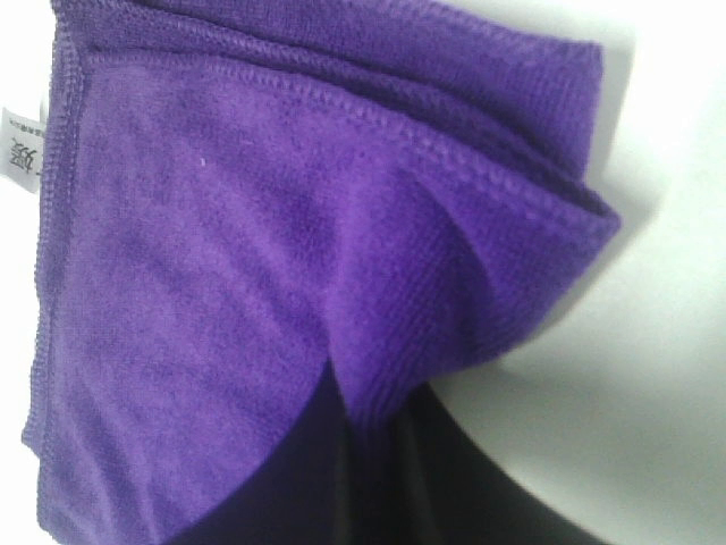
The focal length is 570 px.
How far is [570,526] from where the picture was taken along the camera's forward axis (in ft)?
0.209

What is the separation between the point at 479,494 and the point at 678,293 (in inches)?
1.88

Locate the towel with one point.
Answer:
(251,227)

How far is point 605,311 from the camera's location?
98 millimetres

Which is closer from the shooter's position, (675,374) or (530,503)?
(530,503)

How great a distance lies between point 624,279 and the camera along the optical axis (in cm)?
9.6

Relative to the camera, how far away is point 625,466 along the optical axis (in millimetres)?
99

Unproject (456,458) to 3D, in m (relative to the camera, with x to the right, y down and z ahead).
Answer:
(0.013, 0.029, 0.079)

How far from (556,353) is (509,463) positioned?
0.024m

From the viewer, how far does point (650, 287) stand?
0.093m

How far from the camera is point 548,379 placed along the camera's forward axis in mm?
105

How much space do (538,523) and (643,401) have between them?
4.4cm

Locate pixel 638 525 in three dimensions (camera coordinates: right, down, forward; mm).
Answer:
(48, 47, 100)

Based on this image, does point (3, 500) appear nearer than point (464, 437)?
No

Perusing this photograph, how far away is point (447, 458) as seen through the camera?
3.12 inches

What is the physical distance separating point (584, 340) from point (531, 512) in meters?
0.042

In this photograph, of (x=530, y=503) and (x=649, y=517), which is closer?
(x=530, y=503)

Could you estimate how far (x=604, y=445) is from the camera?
3.97 inches
